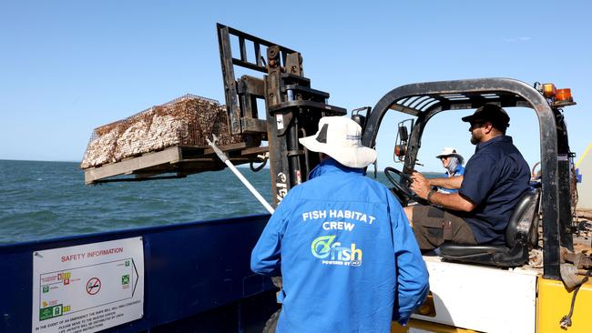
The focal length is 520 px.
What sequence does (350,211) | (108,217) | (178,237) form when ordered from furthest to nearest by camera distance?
(108,217), (178,237), (350,211)

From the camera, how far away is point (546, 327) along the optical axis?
318 centimetres

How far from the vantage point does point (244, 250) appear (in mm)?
5066

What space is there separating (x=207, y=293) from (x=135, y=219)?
1806cm

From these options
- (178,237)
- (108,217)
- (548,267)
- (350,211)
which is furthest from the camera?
(108,217)

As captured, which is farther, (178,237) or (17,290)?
(178,237)

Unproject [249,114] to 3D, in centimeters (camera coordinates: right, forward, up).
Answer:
(-45, 500, 50)

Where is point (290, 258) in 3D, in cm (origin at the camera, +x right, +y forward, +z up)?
(-3, 251, -45)

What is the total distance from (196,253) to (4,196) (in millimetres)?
31216

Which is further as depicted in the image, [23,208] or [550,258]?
[23,208]

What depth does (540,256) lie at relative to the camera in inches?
145

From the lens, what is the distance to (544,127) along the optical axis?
11.0ft

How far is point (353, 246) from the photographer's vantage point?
2396mm

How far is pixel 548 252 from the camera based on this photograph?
10.8 ft

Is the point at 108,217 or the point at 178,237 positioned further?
the point at 108,217

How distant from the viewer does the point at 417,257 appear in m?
2.49

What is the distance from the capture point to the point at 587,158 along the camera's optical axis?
1266 cm

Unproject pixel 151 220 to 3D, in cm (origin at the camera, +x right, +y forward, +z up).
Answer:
(-598, 2147, -224)

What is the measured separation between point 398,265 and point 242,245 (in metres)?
2.75

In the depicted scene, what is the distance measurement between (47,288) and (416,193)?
2.76 meters

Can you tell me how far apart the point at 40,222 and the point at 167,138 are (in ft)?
57.6

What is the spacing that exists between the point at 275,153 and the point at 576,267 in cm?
263

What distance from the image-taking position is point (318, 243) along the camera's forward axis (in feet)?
7.94
